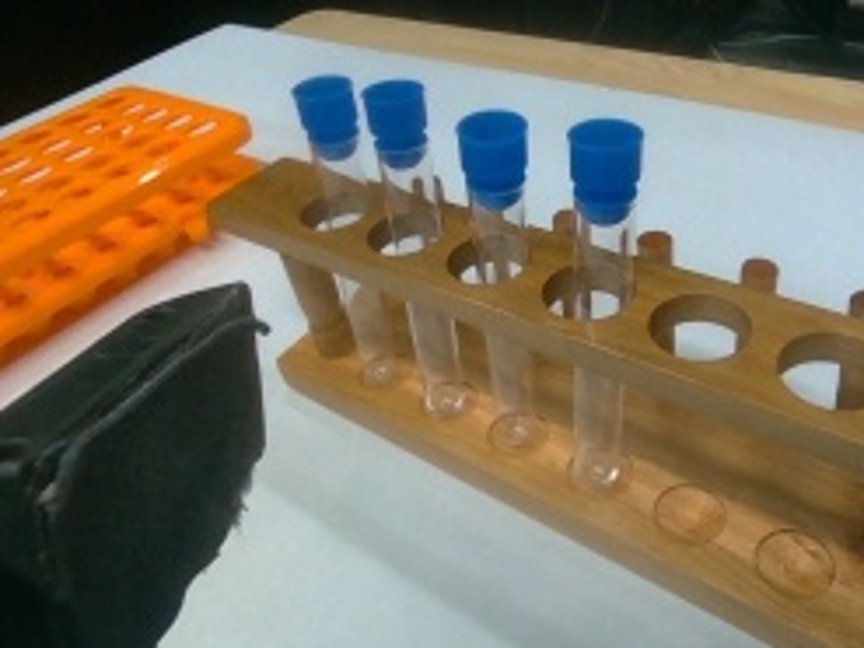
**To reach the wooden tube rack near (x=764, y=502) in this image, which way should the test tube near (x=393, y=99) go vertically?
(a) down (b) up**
a

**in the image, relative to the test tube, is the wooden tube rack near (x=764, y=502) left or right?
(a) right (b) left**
a

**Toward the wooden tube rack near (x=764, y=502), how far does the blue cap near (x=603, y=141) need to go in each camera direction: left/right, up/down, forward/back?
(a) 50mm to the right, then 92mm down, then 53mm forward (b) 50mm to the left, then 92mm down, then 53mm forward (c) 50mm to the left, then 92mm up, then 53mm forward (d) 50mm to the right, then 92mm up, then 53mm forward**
a

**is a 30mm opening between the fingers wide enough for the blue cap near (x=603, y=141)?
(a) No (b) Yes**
b

